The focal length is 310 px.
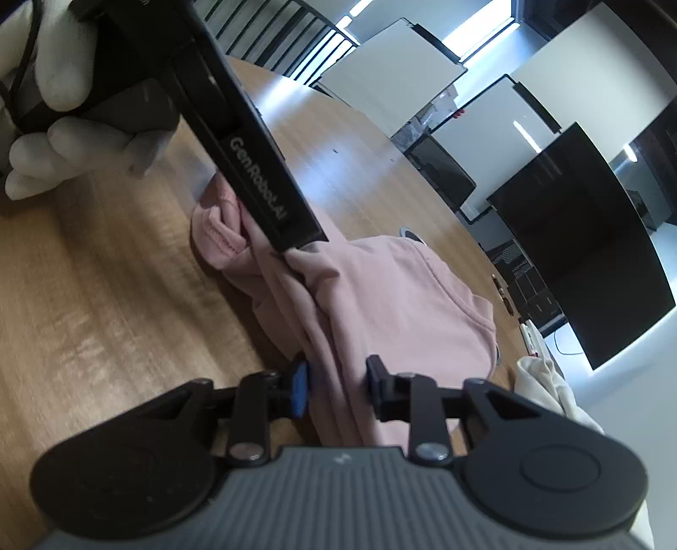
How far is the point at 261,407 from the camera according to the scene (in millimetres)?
76

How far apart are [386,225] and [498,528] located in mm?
462

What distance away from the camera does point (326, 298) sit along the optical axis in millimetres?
135

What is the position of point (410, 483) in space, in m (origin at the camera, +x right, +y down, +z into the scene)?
(0.013, 0.036, 0.048)

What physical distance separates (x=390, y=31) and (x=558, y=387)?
104.26 inches

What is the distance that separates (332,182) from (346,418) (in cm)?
36.8

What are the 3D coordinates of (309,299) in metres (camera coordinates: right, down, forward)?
(-0.013, 0.005, 0.137)

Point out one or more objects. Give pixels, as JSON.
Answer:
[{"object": "pink garment", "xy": [381, 296]}]

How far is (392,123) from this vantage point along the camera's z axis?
6.637 feet

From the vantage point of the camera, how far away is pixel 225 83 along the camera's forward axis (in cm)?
9.9

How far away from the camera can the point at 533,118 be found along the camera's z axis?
1.727 m

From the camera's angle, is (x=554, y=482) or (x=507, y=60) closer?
(x=554, y=482)

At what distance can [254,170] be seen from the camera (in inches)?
4.89

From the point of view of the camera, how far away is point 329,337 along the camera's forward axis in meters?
0.134

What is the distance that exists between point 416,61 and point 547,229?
1.569m

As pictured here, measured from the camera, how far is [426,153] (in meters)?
2.000

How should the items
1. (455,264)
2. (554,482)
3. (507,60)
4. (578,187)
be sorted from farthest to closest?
(507,60) > (578,187) > (455,264) > (554,482)

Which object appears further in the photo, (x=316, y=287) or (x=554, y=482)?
(x=316, y=287)
